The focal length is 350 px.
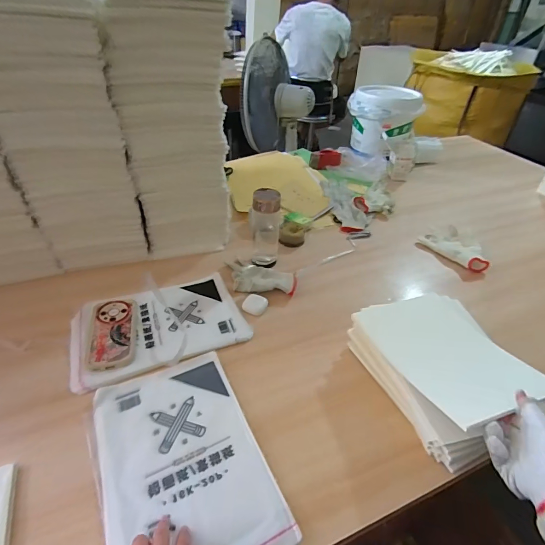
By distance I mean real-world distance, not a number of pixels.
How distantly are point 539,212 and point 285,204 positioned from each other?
2.612 ft

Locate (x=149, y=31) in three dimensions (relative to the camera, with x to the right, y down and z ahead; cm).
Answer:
(-19.0, -37.3, 53.4)

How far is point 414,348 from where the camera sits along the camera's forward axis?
0.56 m

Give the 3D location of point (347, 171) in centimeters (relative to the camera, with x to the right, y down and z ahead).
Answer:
(26.0, -35.1, 120.1)

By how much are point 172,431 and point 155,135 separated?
52.3 cm

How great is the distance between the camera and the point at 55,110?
0.56m

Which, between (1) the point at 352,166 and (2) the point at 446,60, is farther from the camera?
(2) the point at 446,60

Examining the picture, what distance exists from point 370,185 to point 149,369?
0.88m

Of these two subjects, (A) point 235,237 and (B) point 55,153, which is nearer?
(B) point 55,153

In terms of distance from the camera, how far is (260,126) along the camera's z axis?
54.95 inches

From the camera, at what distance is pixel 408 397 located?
1.710ft

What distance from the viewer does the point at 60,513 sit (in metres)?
0.45

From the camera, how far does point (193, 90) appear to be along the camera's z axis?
61.9 cm

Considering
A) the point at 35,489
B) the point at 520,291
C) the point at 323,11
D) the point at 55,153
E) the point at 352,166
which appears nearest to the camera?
the point at 35,489

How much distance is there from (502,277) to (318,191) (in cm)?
57.2

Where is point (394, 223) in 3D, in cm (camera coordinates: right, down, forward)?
(35.9, -14.3, 101.9)

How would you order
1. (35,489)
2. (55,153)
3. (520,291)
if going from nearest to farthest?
(35,489) → (55,153) → (520,291)

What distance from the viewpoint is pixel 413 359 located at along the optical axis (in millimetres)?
553

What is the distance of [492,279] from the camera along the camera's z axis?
84.0cm

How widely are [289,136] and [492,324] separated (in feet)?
3.44

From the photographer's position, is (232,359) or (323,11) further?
(323,11)

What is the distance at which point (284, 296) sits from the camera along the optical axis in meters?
0.77

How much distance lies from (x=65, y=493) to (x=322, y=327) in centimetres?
49.3
